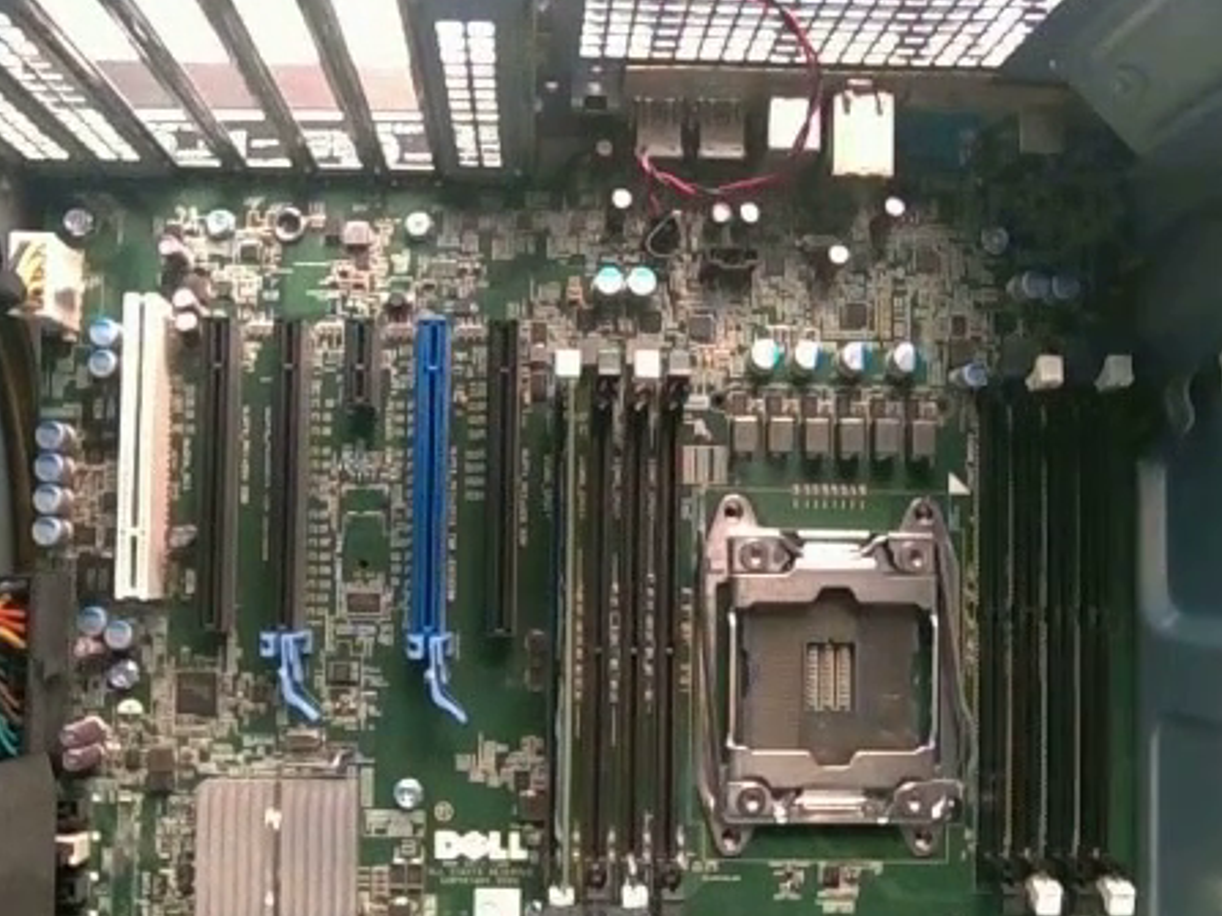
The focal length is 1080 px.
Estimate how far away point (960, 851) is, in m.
0.313
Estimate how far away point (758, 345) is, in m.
0.312
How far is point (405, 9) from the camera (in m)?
0.218
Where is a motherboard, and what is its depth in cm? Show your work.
Position in the image: (583, 545)
Endpoints: (77, 634), (1129, 611)
Size in pixels = sqrt((1129 - 77)**2 + (634 - 611)**2) = 1052 px
True size ~ 30.6 cm
Depth = focal length * true size / size in pixels = 1080 * 30.6 / 1052 = 31.4 cm
